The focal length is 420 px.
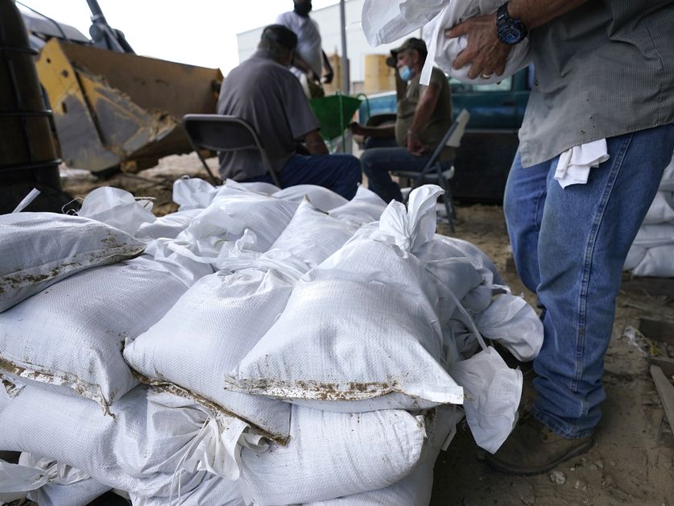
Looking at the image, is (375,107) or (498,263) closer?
(498,263)

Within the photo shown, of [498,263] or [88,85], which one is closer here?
[498,263]

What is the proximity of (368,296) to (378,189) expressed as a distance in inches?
99.6

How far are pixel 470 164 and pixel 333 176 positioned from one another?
1613 mm

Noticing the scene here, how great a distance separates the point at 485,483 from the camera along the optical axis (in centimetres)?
110

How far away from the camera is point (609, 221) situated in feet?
3.04

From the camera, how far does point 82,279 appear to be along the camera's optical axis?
1079 millimetres

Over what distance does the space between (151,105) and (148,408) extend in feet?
11.6

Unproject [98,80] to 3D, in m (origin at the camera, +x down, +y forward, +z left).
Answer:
(-1.39, 3.60, 1.90)

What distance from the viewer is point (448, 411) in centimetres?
95

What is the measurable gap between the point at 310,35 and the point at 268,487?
15.7 ft

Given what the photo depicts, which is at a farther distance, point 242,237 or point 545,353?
point 242,237

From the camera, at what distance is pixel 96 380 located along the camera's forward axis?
2.95 ft

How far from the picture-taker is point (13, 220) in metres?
1.12

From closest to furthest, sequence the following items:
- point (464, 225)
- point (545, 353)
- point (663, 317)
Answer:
point (545, 353) → point (663, 317) → point (464, 225)

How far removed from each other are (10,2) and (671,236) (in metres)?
3.15

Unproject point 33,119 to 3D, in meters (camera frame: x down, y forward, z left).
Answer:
(-0.57, 1.94, 1.29)

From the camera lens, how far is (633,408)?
132 cm

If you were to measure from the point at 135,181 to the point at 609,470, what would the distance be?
498 cm

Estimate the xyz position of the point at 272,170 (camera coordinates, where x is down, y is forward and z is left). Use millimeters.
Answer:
(-479, 2507, 364)

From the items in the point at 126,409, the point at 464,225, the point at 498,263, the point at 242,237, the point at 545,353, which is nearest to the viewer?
the point at 126,409

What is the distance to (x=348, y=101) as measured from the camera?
12.8 feet

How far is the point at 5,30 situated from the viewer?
5.95 ft
